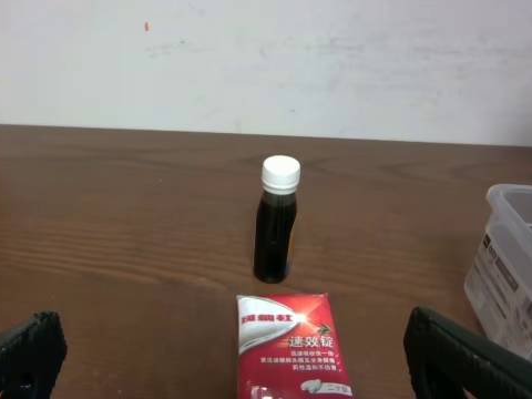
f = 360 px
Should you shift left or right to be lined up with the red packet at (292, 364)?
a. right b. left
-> a
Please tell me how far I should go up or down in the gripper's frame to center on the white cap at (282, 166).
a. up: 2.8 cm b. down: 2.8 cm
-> b
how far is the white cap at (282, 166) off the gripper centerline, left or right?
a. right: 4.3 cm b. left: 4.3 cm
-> a
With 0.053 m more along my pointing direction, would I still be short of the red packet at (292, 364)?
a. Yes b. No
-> a
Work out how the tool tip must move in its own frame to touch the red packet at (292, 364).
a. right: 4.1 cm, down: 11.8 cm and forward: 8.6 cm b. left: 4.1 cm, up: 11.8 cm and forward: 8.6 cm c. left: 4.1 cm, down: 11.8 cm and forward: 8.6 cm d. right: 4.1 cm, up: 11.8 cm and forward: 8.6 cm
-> a
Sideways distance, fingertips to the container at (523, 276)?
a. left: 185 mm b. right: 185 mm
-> b
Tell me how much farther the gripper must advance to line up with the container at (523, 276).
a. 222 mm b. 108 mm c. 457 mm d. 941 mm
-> b
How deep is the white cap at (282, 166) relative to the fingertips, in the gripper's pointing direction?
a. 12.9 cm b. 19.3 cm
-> b
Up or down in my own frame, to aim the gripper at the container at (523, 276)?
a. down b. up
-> a
